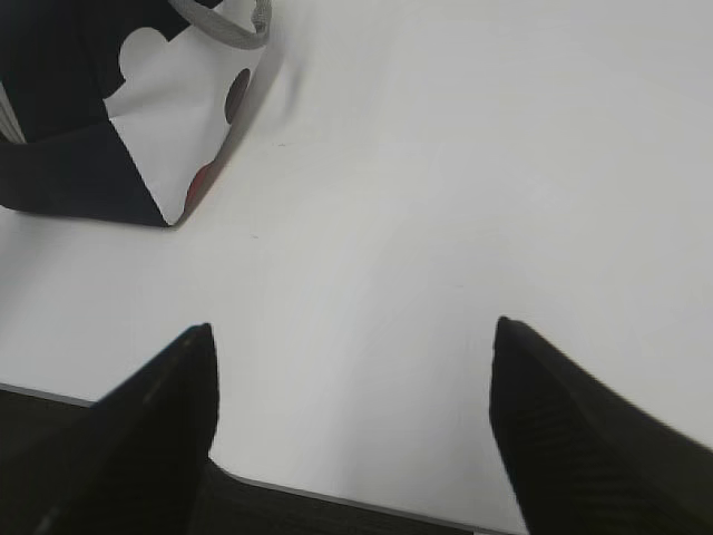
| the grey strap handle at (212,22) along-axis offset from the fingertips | 30.5cm |
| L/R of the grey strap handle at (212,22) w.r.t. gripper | left |
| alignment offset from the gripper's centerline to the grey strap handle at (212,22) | left 9.0cm and up 5.7cm |
